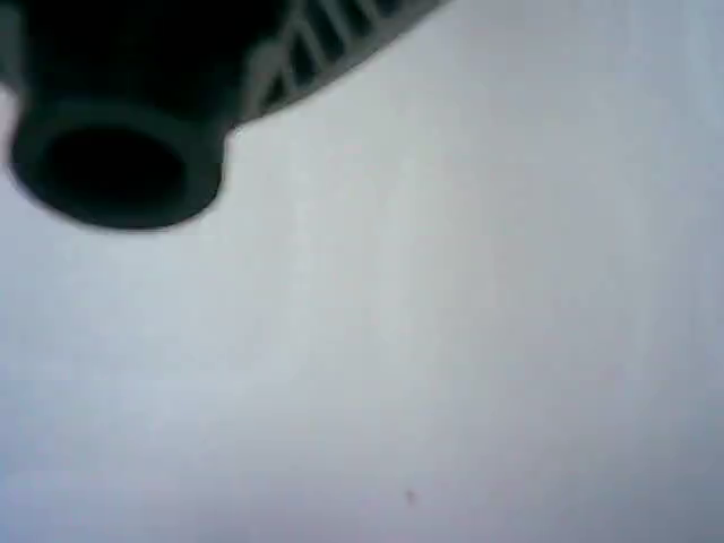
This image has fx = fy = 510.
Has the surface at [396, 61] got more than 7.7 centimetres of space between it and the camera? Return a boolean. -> true
